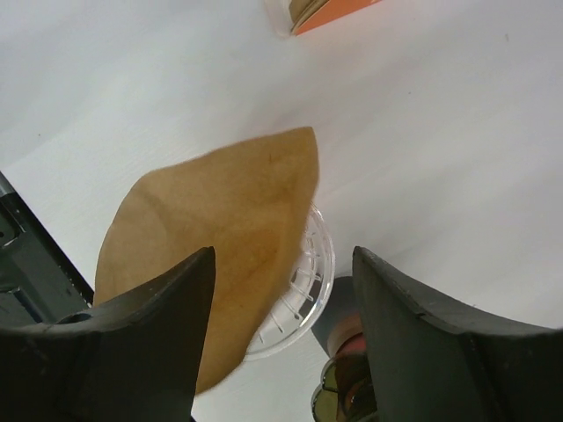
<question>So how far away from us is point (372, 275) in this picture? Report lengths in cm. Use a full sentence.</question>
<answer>Point (372, 275) sits 11.5 cm from the camera.</answer>
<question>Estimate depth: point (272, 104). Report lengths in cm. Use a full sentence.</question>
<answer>In this image, the depth of point (272, 104) is roughly 35.4 cm.</answer>
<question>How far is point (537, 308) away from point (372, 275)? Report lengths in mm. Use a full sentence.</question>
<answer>The estimated distance from point (372, 275) to point (537, 308) is 425 mm.</answer>
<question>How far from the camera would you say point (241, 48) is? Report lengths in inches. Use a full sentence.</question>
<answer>The camera is separated from point (241, 48) by 13.5 in.</answer>
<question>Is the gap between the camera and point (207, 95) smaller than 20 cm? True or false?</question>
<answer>false</answer>
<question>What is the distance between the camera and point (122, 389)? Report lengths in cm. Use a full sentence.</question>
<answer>The z-distance from the camera to point (122, 389) is 6.7 cm.</answer>
